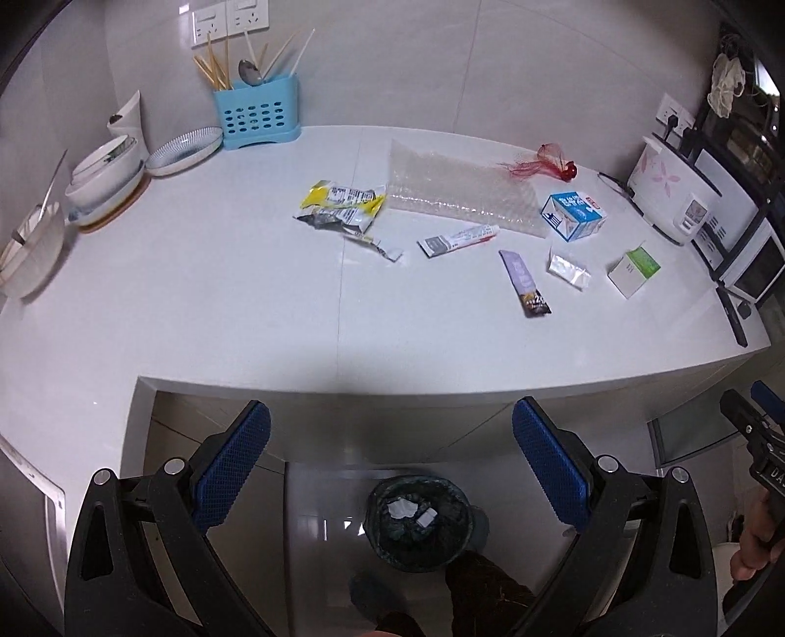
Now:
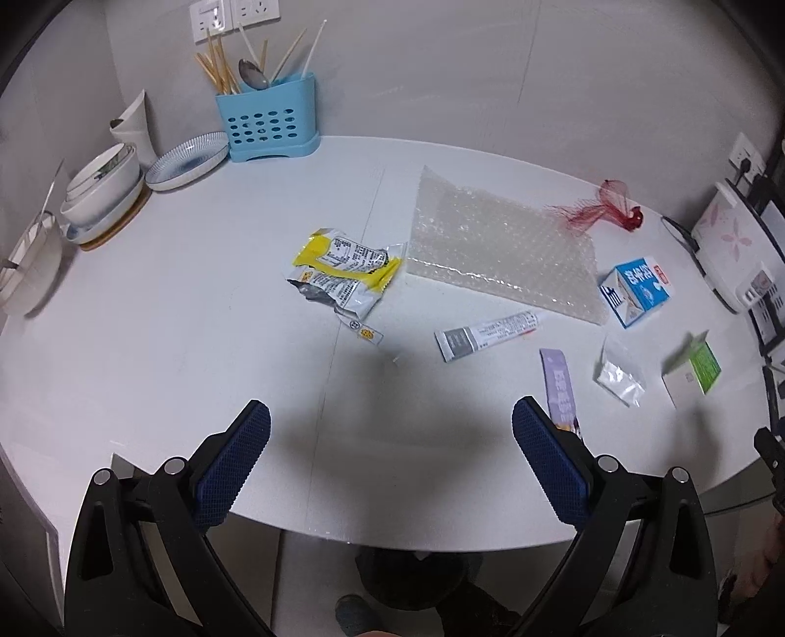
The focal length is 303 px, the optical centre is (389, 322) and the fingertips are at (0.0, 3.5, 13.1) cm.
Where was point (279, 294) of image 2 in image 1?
[290, 228]
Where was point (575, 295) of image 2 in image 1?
[520, 216]
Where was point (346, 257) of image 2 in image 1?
[342, 199]
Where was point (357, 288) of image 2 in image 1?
[357, 212]
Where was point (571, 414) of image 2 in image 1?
[533, 287]
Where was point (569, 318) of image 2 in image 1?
[519, 233]
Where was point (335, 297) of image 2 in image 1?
[341, 217]
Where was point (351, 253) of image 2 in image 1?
[346, 195]
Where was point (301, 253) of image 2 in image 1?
[305, 200]
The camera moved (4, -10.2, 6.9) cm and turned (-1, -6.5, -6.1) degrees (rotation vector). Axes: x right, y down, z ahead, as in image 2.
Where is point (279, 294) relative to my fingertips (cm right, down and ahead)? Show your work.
Match in image 1: (290, 228)
Lens distortion: too large to triangulate
Depth ≈ 27.4 cm
Right of the camera ≈ -10.5 cm
Down from the camera ≈ -2.7 cm
From the fingertips = (right, down, depth) - fingertips = (-10.5, -2.7, 27.4) - (0.0, 3.5, 13.1) = (-10.5, -6.2, 14.3) cm
Is that point where the fingertips would close? no
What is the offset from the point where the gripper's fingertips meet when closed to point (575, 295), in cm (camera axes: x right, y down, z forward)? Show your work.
Match in image 1: (520, 216)
Lens distortion: too large to triangulate
Depth ≈ 28.9 cm
Right of the camera ≈ 20.5 cm
Down from the camera ≈ -3.0 cm
From the fingertips = (right, down, depth) - fingertips = (20.5, -3.0, 28.9) - (0.0, 3.5, 13.1) = (20.5, -6.5, 15.8) cm
Is that point where the fingertips would close? no
